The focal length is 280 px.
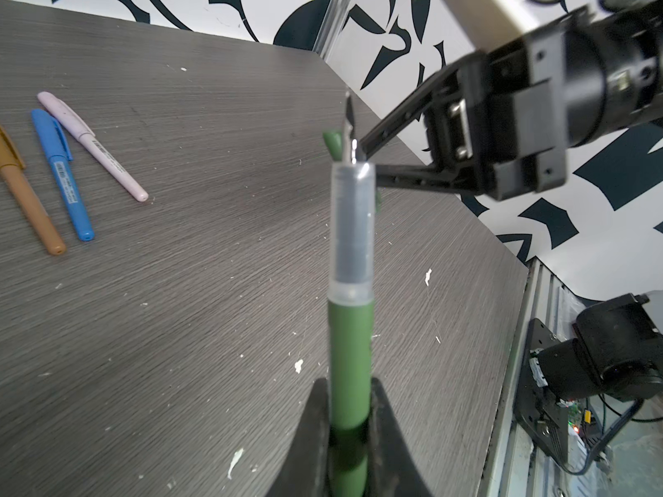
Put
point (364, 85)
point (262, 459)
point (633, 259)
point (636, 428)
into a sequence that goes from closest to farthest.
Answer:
point (262, 459)
point (636, 428)
point (633, 259)
point (364, 85)

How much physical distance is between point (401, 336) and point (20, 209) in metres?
0.360

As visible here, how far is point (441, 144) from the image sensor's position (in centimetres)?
14.9

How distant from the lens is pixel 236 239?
0.294 meters

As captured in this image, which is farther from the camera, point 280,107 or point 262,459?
point 280,107

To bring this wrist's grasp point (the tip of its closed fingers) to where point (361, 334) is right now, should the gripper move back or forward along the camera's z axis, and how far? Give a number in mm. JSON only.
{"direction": "back", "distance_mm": 34}

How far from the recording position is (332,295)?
0.203 feet

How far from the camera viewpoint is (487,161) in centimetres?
13.9

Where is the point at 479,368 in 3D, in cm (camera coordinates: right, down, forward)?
(19.0, 14.4, 35.3)

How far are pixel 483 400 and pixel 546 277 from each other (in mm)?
410

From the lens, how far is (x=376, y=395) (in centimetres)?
8.3

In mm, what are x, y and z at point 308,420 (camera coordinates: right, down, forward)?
(-6, 43, 76)

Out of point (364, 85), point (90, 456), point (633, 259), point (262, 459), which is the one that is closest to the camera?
point (90, 456)

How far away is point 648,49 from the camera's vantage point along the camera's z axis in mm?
125

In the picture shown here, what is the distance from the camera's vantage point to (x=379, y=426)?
0.234ft

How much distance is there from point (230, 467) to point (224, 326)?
93mm

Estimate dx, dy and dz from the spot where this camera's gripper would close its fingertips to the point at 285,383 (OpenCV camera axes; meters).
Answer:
(-0.042, 0.059, 0.143)

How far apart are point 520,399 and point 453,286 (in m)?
0.154

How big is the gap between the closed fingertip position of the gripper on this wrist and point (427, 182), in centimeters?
11.6

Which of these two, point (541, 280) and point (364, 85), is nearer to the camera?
point (541, 280)

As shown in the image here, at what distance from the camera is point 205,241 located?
0.910 feet

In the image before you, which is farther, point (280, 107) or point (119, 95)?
point (280, 107)

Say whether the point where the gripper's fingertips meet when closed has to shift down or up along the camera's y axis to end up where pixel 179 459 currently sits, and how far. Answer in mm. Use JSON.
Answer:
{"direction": "down", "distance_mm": 79}

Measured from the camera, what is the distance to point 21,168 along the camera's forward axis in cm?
23.7

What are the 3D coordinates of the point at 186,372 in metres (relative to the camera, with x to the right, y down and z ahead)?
(-0.106, 0.086, 0.212)

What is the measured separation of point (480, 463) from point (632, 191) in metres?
0.551

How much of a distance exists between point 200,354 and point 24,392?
9.3 centimetres
